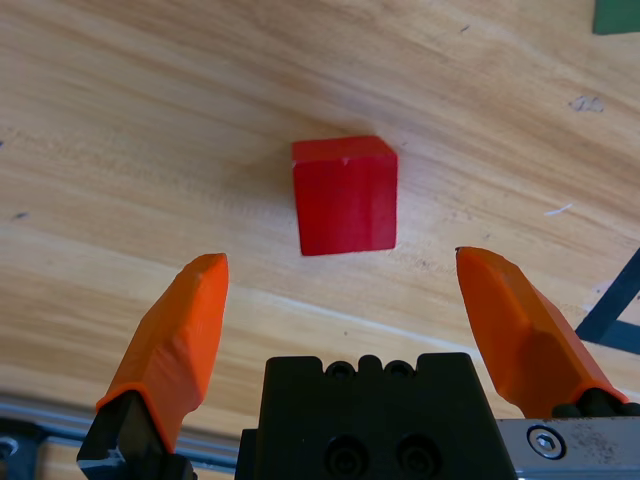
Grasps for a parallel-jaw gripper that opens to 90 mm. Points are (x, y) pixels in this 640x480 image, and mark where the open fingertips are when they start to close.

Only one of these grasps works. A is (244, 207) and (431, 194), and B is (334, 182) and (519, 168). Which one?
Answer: A

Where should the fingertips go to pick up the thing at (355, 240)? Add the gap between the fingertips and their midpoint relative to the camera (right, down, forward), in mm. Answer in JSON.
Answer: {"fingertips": [[270, 191], [405, 180]], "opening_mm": 62, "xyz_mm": [9, -26, 180]}

